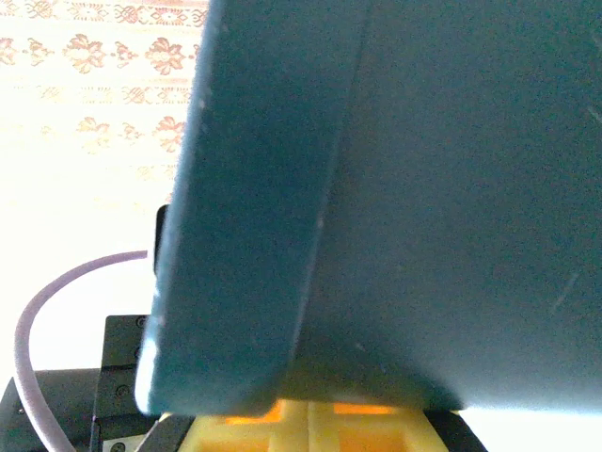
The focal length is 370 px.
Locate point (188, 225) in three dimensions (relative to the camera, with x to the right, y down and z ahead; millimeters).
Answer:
(-16, 0, 50)

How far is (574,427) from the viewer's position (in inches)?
4.06

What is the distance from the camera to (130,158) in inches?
26.38

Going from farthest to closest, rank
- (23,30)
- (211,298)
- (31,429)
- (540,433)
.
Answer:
(23,30)
(31,429)
(540,433)
(211,298)

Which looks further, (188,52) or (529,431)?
(188,52)

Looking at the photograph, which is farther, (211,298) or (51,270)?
(51,270)

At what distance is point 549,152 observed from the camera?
5.5 centimetres

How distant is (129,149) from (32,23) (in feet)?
0.833

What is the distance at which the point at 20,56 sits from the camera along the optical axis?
2.027 ft

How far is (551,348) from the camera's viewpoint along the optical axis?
0.062 metres

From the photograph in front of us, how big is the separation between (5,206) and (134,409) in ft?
2.133

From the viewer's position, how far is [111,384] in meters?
0.162

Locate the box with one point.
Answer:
(423, 188)

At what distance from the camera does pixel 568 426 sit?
0.344 feet

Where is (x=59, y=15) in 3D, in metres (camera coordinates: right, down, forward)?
(-0.422, -0.363, 0.628)

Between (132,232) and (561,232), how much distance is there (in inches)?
28.25

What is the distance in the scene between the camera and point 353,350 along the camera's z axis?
0.057m

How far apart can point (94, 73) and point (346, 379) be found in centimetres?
75.9
